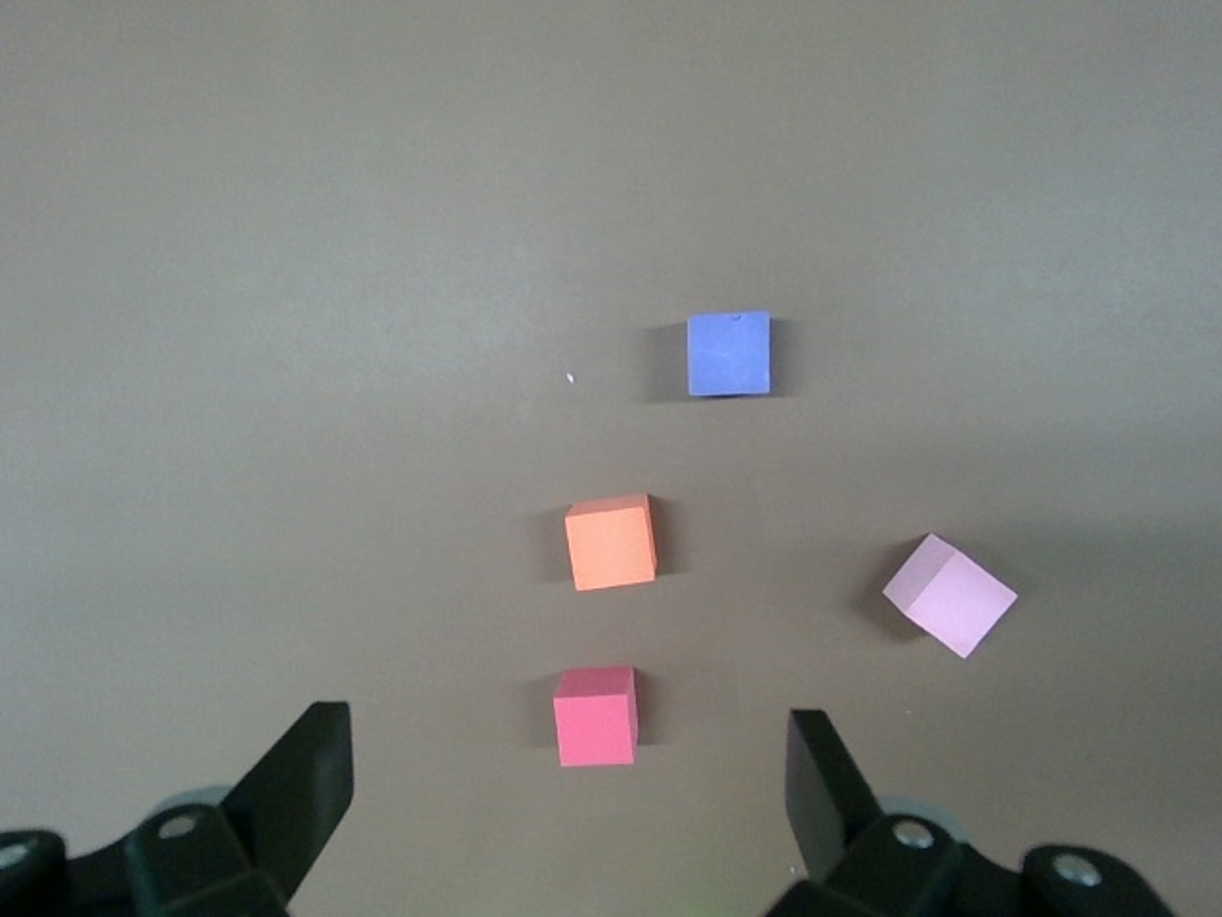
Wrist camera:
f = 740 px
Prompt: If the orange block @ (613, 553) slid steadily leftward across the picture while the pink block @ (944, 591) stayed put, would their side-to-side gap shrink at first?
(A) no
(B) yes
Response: (A) no

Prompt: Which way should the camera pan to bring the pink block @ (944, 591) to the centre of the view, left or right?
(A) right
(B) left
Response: (A) right

